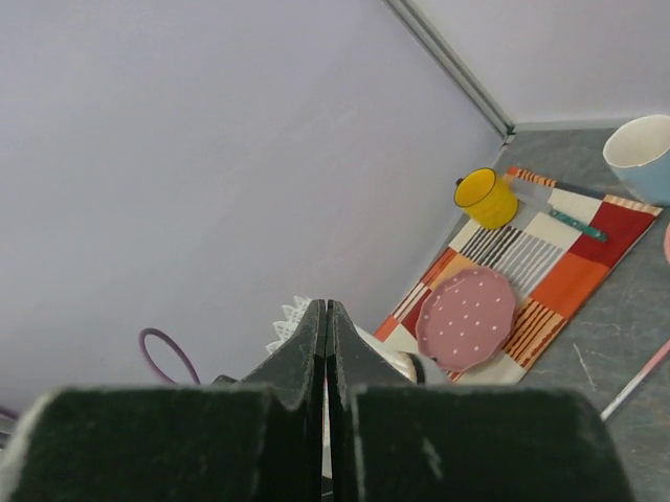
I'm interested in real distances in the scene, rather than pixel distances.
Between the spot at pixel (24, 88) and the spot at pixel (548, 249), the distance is 84.2 centimeters.
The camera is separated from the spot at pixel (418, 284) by 84.6 centimeters.
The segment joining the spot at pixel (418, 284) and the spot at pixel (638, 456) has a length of 45.9 centimeters.
